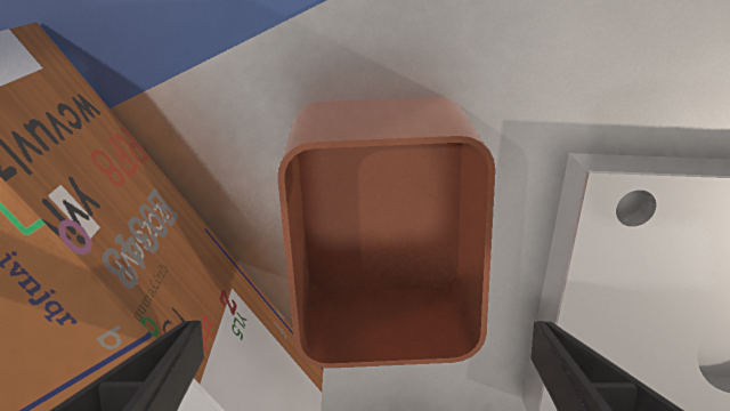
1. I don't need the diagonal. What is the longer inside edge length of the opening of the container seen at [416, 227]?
about 6.2 cm
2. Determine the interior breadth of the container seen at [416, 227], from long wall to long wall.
about 4.9 cm
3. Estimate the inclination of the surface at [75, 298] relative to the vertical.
about 90°
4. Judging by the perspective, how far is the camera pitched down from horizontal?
about 66°
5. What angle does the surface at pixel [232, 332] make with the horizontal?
about 90°
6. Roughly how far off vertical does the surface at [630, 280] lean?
about 90°
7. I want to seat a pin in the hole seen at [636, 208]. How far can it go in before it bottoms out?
about 0.7 cm
